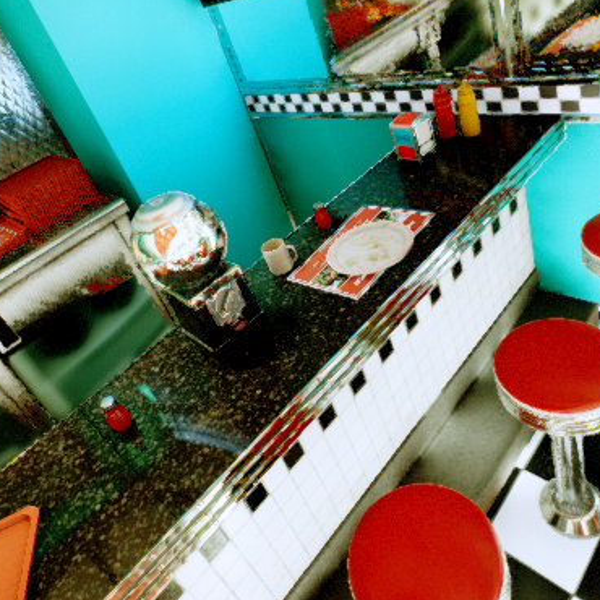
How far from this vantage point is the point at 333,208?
2062 millimetres

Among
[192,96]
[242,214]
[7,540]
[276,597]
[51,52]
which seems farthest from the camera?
[242,214]

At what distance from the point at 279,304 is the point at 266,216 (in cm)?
236

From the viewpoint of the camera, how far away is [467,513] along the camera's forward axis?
1334 mm

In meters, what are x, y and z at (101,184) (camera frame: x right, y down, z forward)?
(-1.38, -0.83, 3.59)

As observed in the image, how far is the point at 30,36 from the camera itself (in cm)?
281

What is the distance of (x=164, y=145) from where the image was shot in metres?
3.24

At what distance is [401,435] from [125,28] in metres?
2.65

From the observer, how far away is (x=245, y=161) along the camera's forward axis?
145 inches

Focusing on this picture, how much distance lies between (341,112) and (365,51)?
0.43 m

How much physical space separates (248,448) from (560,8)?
6.30ft

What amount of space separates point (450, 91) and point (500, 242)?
76 centimetres

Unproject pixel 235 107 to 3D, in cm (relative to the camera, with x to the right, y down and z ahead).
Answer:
(-44, -135, 350)

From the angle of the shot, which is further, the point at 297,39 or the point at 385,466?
the point at 297,39

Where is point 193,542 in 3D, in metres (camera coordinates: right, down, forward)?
(-0.24, 0.53, 1.24)

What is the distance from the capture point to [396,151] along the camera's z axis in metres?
2.17

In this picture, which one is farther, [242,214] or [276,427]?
[242,214]

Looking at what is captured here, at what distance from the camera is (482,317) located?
2.39m

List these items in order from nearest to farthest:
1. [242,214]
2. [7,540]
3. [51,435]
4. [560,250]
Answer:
[7,540]
[51,435]
[560,250]
[242,214]

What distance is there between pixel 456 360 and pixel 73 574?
65.3 inches

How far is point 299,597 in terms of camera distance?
192 centimetres

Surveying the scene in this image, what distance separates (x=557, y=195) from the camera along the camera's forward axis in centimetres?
235

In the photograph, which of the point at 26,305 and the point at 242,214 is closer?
the point at 26,305
